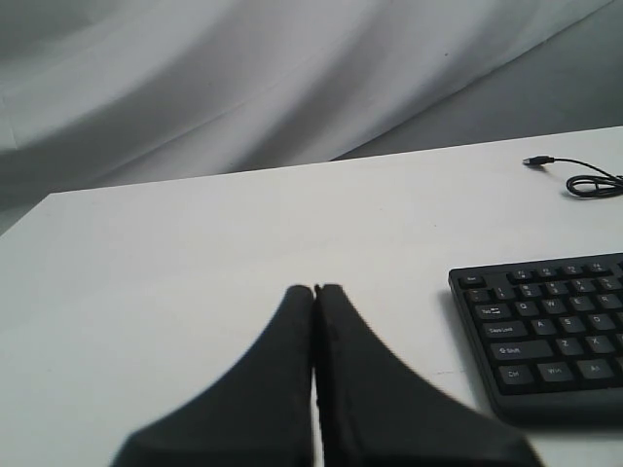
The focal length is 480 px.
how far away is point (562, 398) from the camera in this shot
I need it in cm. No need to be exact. 28 centimeters
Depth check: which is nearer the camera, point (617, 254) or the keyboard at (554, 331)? the keyboard at (554, 331)
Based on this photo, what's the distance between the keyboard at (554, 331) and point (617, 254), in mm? 106 millimeters
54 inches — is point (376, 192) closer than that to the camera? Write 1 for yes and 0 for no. 1
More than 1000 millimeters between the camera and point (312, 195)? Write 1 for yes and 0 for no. 0
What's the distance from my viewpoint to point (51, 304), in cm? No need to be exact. 48 centimeters
